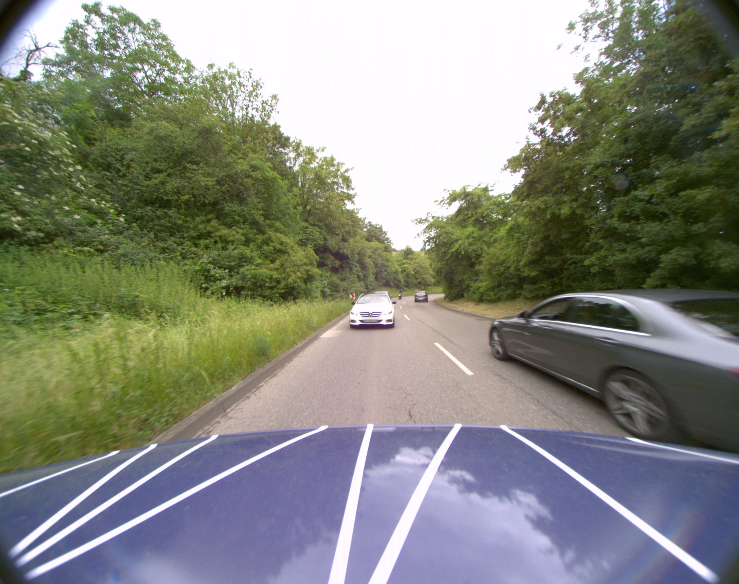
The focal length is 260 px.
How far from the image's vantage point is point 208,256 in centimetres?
1155

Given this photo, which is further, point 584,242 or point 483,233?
point 483,233

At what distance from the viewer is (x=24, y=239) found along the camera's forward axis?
25.6ft

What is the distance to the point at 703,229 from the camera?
5575 mm

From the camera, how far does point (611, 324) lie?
2996 mm

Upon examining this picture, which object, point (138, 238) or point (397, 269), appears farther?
point (397, 269)

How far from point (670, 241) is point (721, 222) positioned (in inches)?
31.8

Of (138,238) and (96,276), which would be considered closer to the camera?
(96,276)

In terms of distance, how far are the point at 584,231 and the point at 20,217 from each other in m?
19.0

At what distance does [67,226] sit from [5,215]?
1353 mm

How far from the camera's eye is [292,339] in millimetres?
7334

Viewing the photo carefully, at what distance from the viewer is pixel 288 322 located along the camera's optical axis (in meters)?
8.16

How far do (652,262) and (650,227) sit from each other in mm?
943

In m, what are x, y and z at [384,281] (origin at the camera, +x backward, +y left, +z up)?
(-53.83, -2.74, 2.77)

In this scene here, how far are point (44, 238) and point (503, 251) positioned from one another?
805 inches

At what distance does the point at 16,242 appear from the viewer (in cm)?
837

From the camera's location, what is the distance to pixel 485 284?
17620mm

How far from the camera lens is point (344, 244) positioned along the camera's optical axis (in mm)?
25715

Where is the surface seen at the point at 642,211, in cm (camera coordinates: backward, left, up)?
(-619, -648, 199)

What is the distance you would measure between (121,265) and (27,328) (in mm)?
4335

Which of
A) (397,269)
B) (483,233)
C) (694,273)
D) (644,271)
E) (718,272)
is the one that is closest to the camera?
(718,272)

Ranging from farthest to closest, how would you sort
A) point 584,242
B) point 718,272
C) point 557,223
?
point 557,223 → point 584,242 → point 718,272

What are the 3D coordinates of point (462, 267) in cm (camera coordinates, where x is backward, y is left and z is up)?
(-2198, -778, 230)
